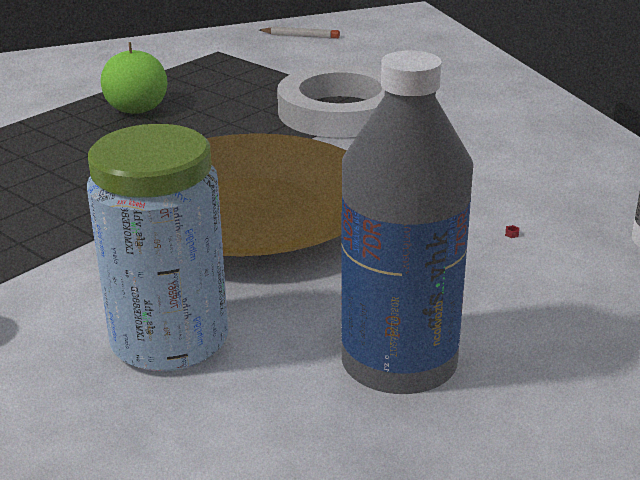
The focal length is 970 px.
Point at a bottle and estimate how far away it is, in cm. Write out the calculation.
Position in the image: (404, 235)
Endpoints: (406, 393), (408, 51)
Apparent size = sqrt((408 - 406)^2 + (393 - 51)^2) = 342 px
Real size ≈ 19.1 cm
Distance = focal length * real size / apparent size = 970 * 19.1 / 342 = 54.2 cm
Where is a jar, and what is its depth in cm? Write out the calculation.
Position in the image: (158, 245)
Endpoints: (147, 124), (166, 370)
Apparent size = sqrt((166 - 147)^2 + (370 - 124)^2) = 247 px
Real size ≈ 14.2 cm
Distance = focal length * real size / apparent size = 970 * 14.2 / 247 = 55.8 cm
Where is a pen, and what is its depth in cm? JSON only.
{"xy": [302, 32], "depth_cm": 108.5}
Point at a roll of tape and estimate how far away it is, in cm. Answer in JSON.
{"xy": [329, 86], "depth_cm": 92.8}
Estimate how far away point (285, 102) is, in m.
0.866
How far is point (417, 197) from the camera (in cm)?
48.9
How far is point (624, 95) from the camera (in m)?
3.201
